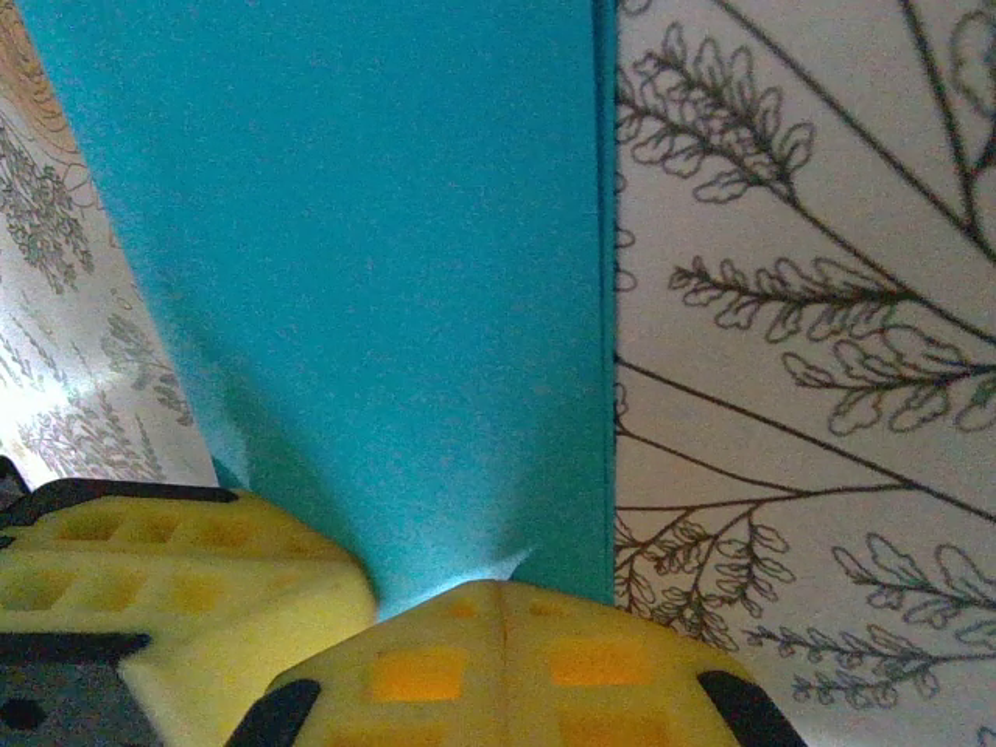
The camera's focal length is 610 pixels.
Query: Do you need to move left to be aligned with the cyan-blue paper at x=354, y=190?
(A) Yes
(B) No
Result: (A)
